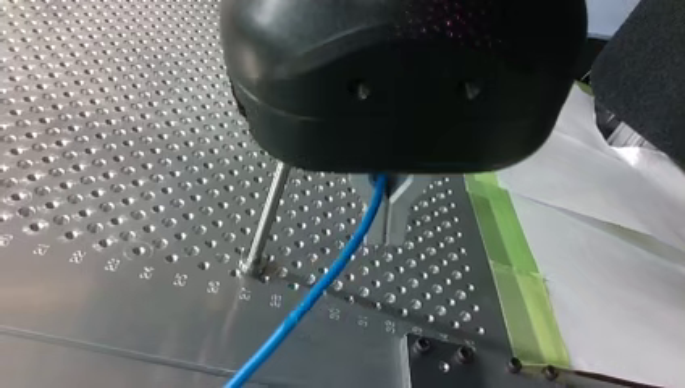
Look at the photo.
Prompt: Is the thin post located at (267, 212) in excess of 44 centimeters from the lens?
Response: nope

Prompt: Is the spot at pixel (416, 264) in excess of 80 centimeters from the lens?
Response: nope

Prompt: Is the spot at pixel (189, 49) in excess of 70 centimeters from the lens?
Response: nope

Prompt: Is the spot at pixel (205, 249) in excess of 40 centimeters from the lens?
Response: nope

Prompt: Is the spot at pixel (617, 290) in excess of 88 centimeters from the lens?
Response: nope

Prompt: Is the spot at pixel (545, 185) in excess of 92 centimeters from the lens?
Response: nope

